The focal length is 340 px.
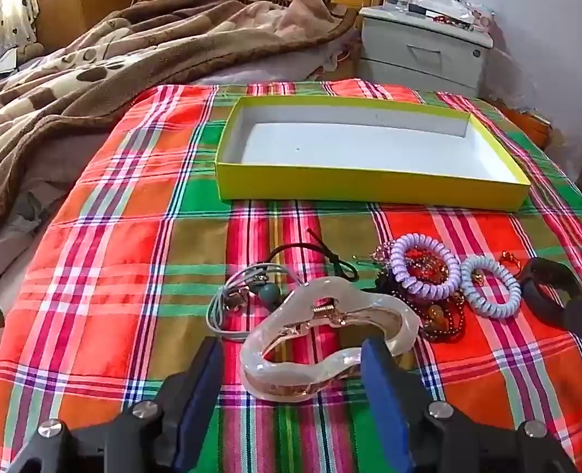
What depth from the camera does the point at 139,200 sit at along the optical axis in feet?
0.885

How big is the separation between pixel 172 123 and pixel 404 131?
27.1 centimetres

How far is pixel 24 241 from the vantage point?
1.178 feet

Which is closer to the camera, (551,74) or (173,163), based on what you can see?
(173,163)

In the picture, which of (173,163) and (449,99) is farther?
(449,99)

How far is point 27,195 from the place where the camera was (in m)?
0.367

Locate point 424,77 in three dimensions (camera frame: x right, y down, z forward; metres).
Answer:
(0.397, -0.482, 0.875)

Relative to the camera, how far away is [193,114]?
38.5cm

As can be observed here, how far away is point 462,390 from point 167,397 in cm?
15.5

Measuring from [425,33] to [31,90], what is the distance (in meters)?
1.101

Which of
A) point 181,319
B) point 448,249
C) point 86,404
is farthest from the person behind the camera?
point 448,249

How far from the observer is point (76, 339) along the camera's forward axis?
0.171m

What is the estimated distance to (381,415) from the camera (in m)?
0.086

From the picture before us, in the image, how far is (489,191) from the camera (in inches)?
9.95

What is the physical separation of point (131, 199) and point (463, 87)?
954 mm

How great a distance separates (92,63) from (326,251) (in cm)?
104.0

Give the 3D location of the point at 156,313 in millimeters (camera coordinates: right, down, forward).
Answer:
(-82, 46, 191)

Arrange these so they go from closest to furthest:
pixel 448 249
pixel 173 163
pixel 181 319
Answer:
pixel 181 319, pixel 448 249, pixel 173 163

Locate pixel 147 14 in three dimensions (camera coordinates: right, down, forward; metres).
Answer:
(-0.602, -0.951, 1.106)

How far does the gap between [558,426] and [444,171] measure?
0.827 feet

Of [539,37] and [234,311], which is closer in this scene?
[234,311]

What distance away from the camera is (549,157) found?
44.34 inches

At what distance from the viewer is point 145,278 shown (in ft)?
0.682
